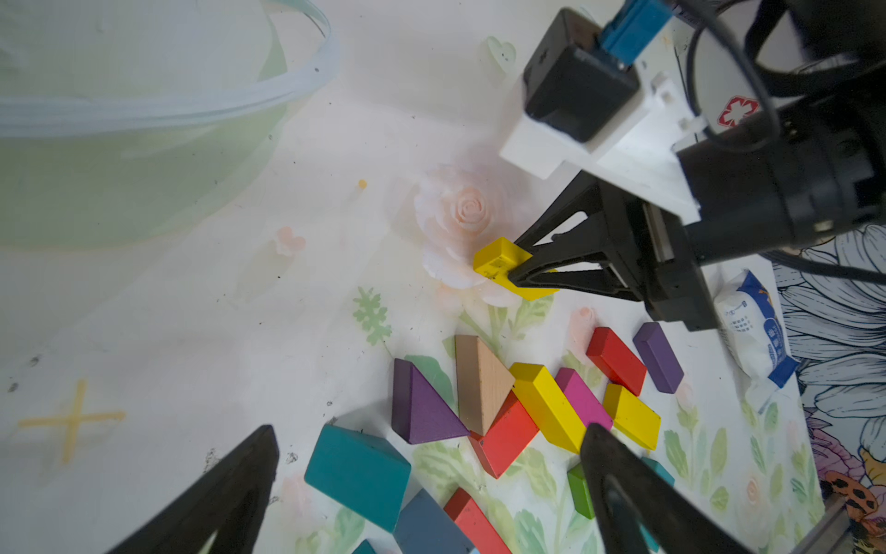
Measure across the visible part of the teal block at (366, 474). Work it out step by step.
Actual size ≈ 5.7 cm
Edge pixels: (315, 445), (404, 495)
Size in the image = √((404 − 315)² + (495 − 445)²) = 102 px
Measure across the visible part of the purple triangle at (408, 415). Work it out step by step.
Actual size ≈ 3.5 cm
Edge pixels: (393, 428), (437, 392)
Size in the image = √((437 − 393)² + (428 − 392)²) = 57 px
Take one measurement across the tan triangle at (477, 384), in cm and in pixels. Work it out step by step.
Actual size ≈ 3.9 cm
Edge pixels: (457, 385), (514, 383)
Size in the image = √((514 − 457)² + (385 − 383)²) = 57 px
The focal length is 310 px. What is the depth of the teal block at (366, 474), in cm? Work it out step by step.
Distance from the camera = focal length × actual size ÷ size in the image = 310 × 5.7 ÷ 102 = 17.3 cm
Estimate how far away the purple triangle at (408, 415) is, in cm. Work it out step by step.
Distance from the camera = focal length × actual size ÷ size in the image = 310 × 3.5 ÷ 57 = 19.0 cm
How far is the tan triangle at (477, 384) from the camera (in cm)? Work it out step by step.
Distance from the camera = focal length × actual size ÷ size in the image = 310 × 3.9 ÷ 57 = 21.2 cm
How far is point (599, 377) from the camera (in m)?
0.287
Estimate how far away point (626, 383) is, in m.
0.282
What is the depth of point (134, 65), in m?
0.168
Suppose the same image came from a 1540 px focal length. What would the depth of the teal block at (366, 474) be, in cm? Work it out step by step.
Distance from the camera = focal length × actual size ÷ size in the image = 1540 × 5.7 ÷ 102 = 86.1 cm
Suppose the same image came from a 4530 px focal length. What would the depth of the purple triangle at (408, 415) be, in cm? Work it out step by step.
Distance from the camera = focal length × actual size ÷ size in the image = 4530 × 3.5 ÷ 57 = 278.2 cm
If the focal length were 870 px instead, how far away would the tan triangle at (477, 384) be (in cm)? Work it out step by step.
Distance from the camera = focal length × actual size ÷ size in the image = 870 × 3.9 ÷ 57 = 59.5 cm
